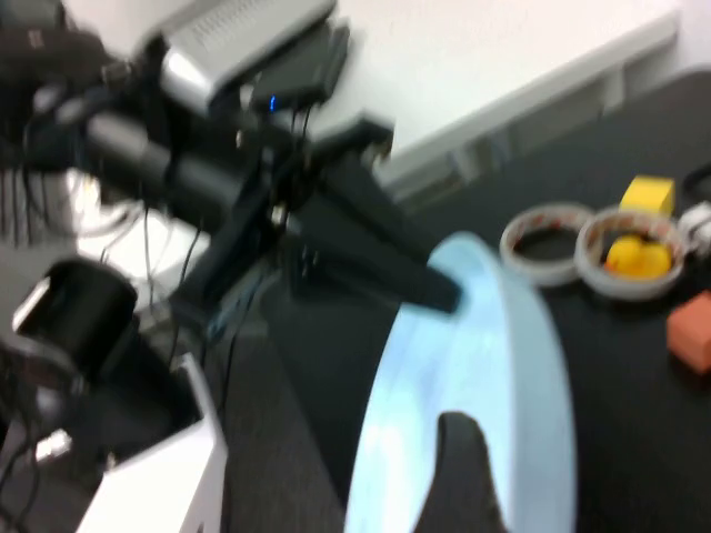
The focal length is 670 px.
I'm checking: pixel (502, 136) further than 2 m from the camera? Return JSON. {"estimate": false}
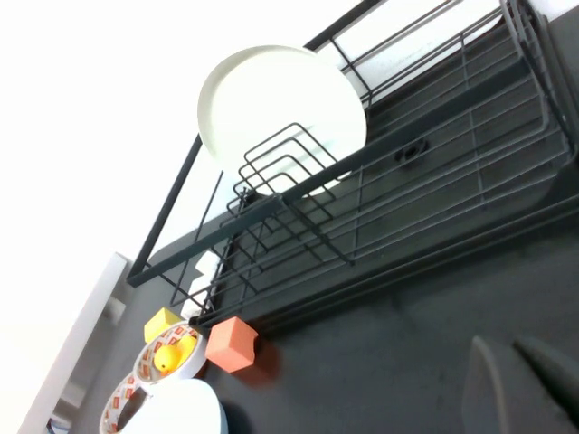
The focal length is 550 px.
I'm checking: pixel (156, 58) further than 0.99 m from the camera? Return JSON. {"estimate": false}
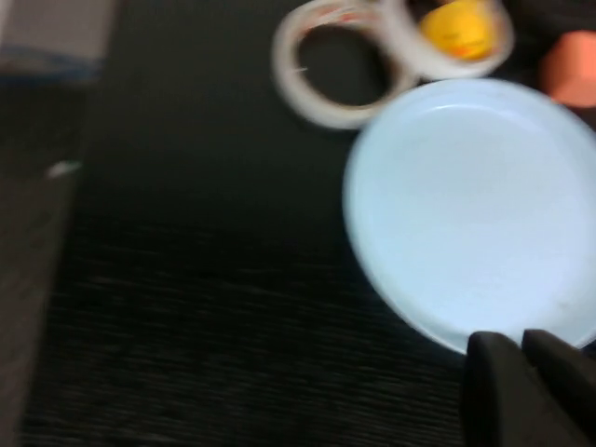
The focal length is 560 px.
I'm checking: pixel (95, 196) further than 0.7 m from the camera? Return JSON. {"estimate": false}
